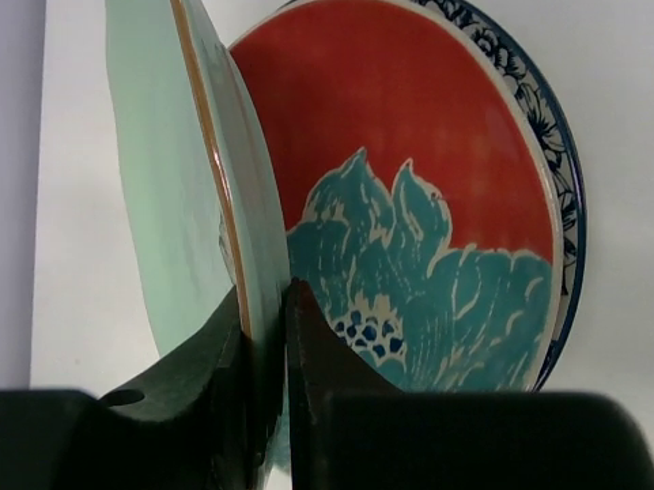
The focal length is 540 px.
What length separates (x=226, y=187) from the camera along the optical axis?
11.1cm

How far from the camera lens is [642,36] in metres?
0.191

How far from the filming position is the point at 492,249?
0.187 m

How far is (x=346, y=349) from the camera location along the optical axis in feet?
0.323

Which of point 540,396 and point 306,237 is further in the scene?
point 306,237

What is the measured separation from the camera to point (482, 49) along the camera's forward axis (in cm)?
17.7

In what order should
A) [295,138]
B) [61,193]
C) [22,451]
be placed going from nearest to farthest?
[22,451]
[295,138]
[61,193]

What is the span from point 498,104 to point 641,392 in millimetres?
117

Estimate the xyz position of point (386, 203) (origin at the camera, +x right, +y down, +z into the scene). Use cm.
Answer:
(2.4, -1.7, 21.9)

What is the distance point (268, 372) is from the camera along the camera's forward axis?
121 millimetres

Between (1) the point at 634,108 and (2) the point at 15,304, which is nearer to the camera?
(1) the point at 634,108

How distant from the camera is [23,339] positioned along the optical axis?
599 mm

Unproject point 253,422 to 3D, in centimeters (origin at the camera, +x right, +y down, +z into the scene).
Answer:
(-1.6, 3.8, 11.6)

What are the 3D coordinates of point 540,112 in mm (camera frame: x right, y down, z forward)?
(67, -42, 170)

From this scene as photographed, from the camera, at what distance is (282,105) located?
239 millimetres

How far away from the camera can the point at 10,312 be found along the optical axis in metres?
0.579

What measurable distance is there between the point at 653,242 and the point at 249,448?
0.159 metres

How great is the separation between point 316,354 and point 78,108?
46.0 centimetres

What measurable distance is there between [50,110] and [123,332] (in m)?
0.239

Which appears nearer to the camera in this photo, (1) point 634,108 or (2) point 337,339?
(2) point 337,339

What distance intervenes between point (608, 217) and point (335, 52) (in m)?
0.121

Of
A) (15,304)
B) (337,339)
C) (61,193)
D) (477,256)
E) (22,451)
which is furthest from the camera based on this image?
(15,304)

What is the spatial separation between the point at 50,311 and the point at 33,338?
0.066 meters
